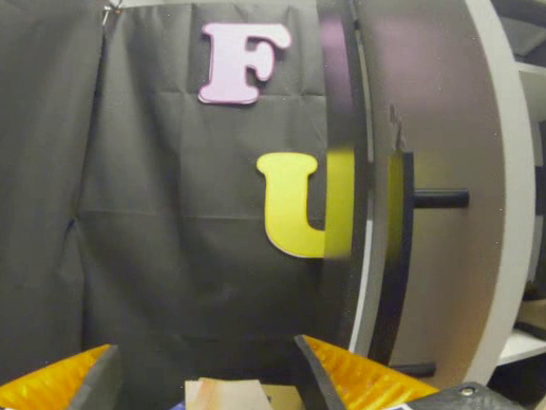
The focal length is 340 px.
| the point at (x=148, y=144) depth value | 92cm. |
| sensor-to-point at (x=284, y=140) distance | 98cm. |
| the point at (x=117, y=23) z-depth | 92cm. |
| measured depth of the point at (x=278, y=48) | 99cm. |
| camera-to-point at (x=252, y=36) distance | 99cm. |
